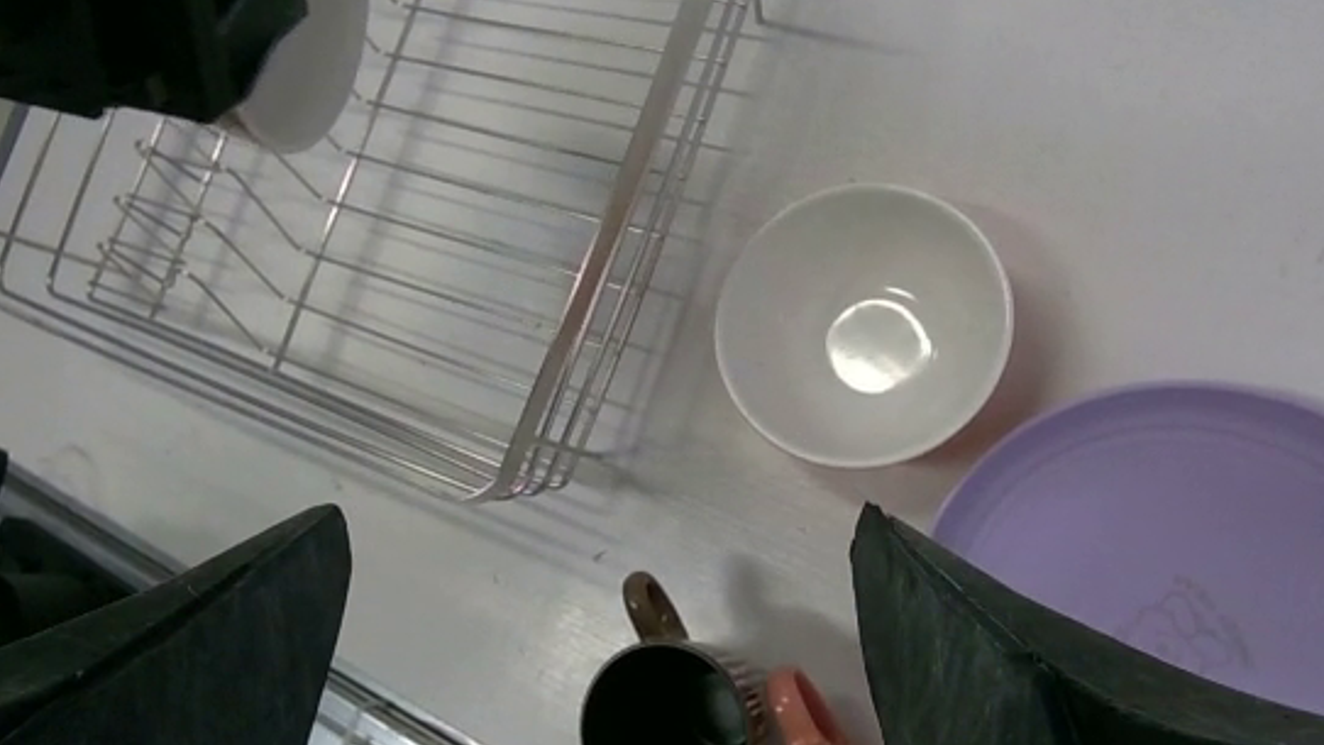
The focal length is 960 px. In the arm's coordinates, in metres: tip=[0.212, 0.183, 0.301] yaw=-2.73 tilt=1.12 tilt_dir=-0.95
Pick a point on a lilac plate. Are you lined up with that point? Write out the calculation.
Lilac plate: at (1205, 521)
Spot straight below the gripper: (894, 580)
Error right in the image ~ 0.121 m
Error up in the image ~ 0.022 m
Image right, in the arm's axes = (cos(yaw), sin(yaw)) = (cos(-2.73), sin(-2.73)) = (-0.916, -0.400)
Image up, in the arm's axes = (-sin(yaw), cos(yaw)) = (0.400, -0.916)
Move = error right * image right + error up * image up = 0.121 * (-0.916, -0.400) + 0.022 * (0.400, -0.916) = (-0.102, -0.069) m
New position = tip + move = (0.212, 0.183) + (-0.102, -0.069) = (0.110, 0.114) m
Distance to move = sqrt((-0.102)**2 + (-0.069)**2) = 0.123 m
Lined up (within 0.02 m)? 0.123 >= 0.02, so no
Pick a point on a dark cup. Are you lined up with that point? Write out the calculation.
Dark cup: at (672, 724)
Spot straight below the gripper: (894, 580)
Error right in the image ~ -0.090 m
Error up in the image ~ -0.060 m
Image right, in the arm's axes = (cos(yaw), sin(yaw)) = (cos(-2.73), sin(-2.73)) = (-0.916, -0.400)
Image up, in the arm's axes = (-sin(yaw), cos(yaw)) = (0.400, -0.916)
Move = error right * image right + error up * image up = -0.090 * (-0.916, -0.400) + (-0.060) * (0.400, -0.916) = (0.058, 0.091) m
New position = tip + move = (0.212, 0.183) + (0.058, 0.091) = (0.270, 0.274) m
Distance to move = sqrt(0.058**2 + 0.091**2) = 0.108 m
Lined up (within 0.02 m)? 0.108 >= 0.02, so no
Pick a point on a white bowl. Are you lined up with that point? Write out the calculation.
White bowl: at (863, 326)
Spot straight below the gripper: (894, 580)
Error right in the image ~ -0.007 m
Error up in the image ~ 0.114 m
Image right, in the arm's axes = (cos(yaw), sin(yaw)) = (cos(-2.73), sin(-2.73)) = (-0.916, -0.400)
Image up, in the arm's axes = (-sin(yaw), cos(yaw)) = (0.400, -0.916)
Move = error right * image right + error up * image up = -0.007 * (-0.916, -0.400) + 0.114 * (0.400, -0.916) = (0.052, -0.102) m
New position = tip + move = (0.212, 0.183) + (0.052, -0.102) = (0.264, 0.081) m
Distance to move = sqrt(0.052**2 + (-0.102)**2) = 0.114 m
Lined up (within 0.02 m)? 0.114 >= 0.02, so no
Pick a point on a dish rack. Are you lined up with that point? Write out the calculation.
Dish rack: at (411, 294)
Spot straight below the gripper: (894, 580)
Error right in the image ~ -0.256 m
Error up in the image ~ 0.161 m
Image right, in the arm's axes = (cos(yaw), sin(yaw)) = (cos(-2.73), sin(-2.73)) = (-0.916, -0.400)
Image up, in the arm's axes = (-sin(yaw), cos(yaw)) = (0.400, -0.916)
Move = error right * image right + error up * image up = -0.256 * (-0.916, -0.400) + 0.161 * (0.400, -0.916) = (0.299, -0.045) m
New position = tip + move = (0.212, 0.183) + (0.299, -0.045) = (0.511, 0.138) m
Distance to move = sqrt(0.299**2 + (-0.045)**2) = 0.302 m
Lined up (within 0.02 m)? 0.302 >= 0.02, so no
